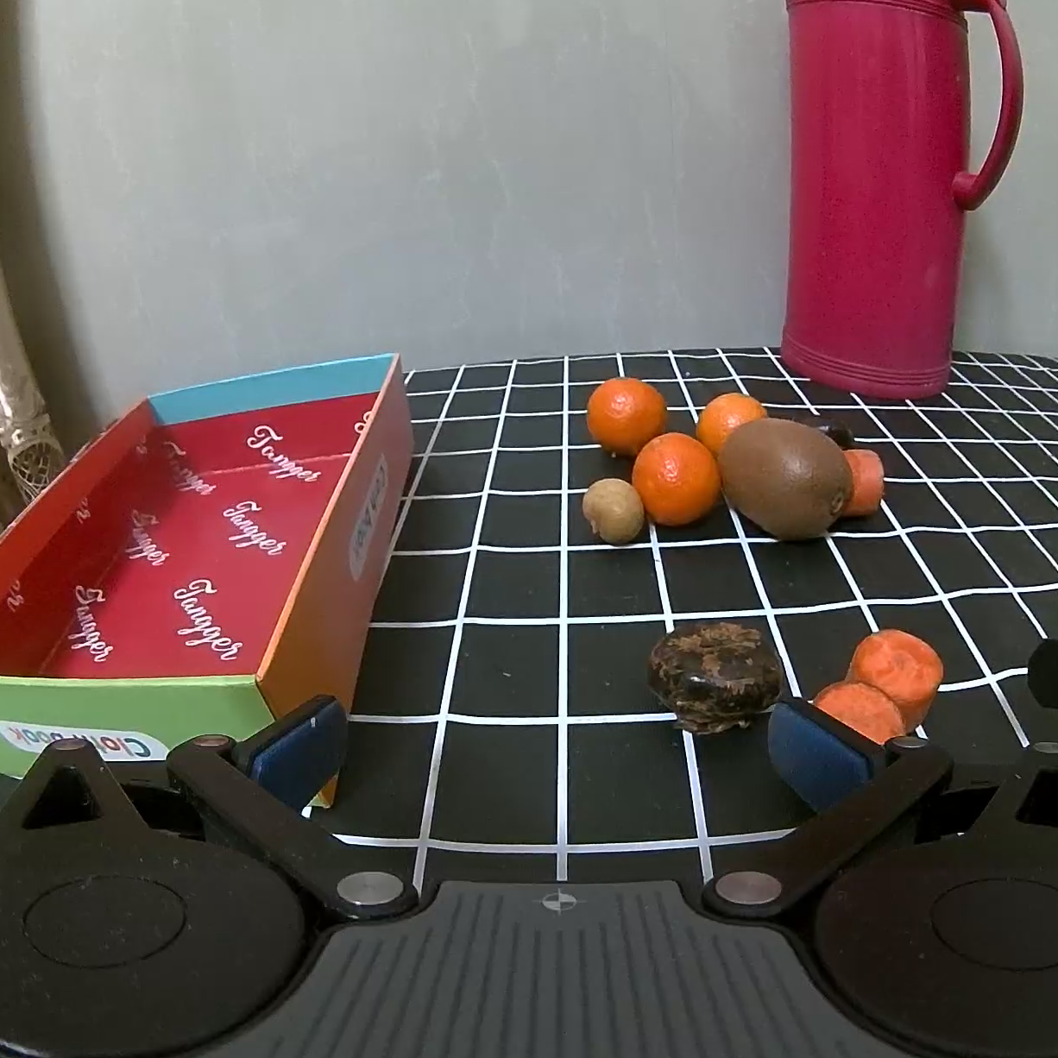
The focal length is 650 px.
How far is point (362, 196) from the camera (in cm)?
44.0
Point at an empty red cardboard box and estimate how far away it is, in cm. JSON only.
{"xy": [155, 547], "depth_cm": 29.6}
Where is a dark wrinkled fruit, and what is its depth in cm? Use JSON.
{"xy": [714, 676], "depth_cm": 17.7}
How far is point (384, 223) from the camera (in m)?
0.45
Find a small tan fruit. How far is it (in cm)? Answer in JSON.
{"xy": [614, 510], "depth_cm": 26.9}
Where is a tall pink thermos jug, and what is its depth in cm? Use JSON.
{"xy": [876, 167], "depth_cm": 31.5}
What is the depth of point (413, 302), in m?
0.49
